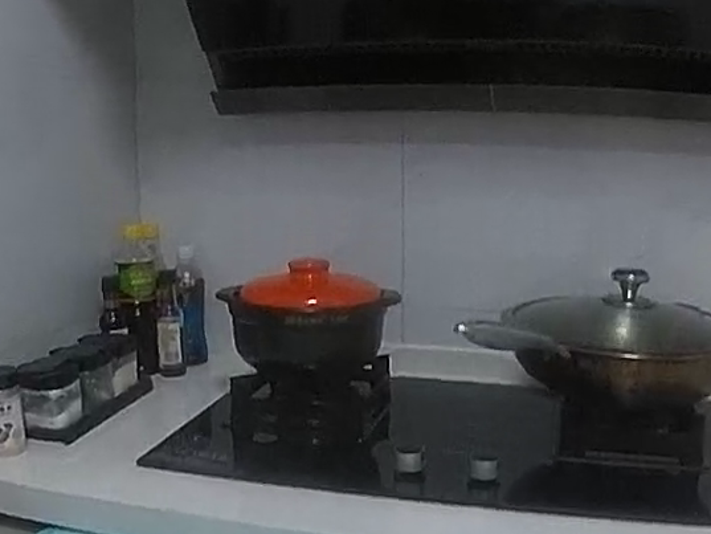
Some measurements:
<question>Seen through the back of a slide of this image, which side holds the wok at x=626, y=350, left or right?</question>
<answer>left</answer>
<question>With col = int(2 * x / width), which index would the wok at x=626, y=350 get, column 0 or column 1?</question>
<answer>column 1</answer>
